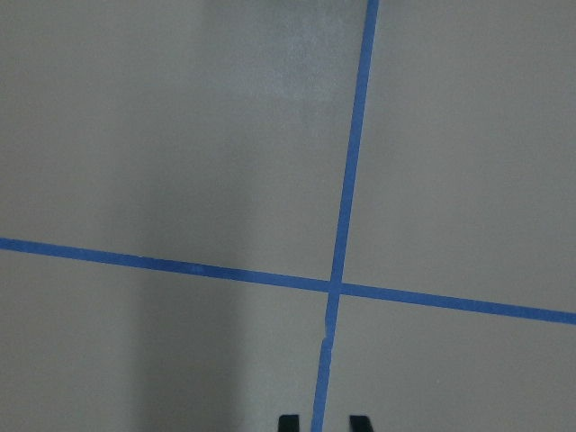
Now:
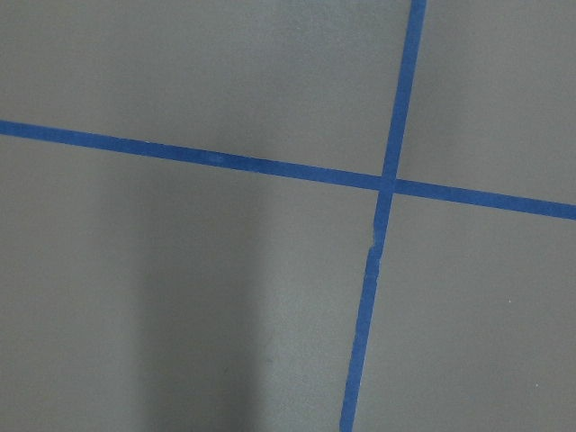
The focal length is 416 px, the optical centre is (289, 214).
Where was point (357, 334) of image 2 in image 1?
[315, 413]
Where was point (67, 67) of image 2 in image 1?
[76, 197]
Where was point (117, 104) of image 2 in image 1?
[116, 226]
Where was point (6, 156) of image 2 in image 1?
[21, 269]
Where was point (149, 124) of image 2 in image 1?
[142, 242]
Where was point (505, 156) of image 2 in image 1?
[426, 263]
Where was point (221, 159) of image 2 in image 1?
[201, 269]
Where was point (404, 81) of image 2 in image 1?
[344, 206]
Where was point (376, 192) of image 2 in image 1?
[326, 293]
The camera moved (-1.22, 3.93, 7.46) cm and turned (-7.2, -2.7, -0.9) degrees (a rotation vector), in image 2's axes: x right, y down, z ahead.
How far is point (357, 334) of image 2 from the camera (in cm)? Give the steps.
In image 1: (315, 413)
Lens distortion: small
Without the rotation = (315, 413) rotated by (7.2, 2.7, 0.9) degrees = (330, 353)
Disparity in x = 330 − 357 = -27 px
Pixels from centre = 330 − 289 = 41 px
Depth = (focal length × move right − pixels from centre × move ahead) ÷ disparity = (416 × (-1.22) − 41 × 7.46) ÷ (-27) = (-507.52 − 305.86) ÷ (-27) = -813.38 ÷ (-27) = 30.1 cm
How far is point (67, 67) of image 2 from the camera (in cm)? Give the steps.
In image 1: (76, 197)
Lens distortion: small
Without the rotation = (76, 197) rotated by (7.2, 2.7, 0.9) degrees = (98, 142)
Disparity in y = 142 − 67 = 75 px
Pixels from centre = 142 − 214 = -72 px
Depth = (focal length × move down − pixels from centre × move ahead) ÷ disparity = (416 × 3.93 − (-72) × 7.46) ÷ 75 = (1634.88 − (-537.12)) ÷ 75 = 2172 ÷ 75 = 29.0 cm
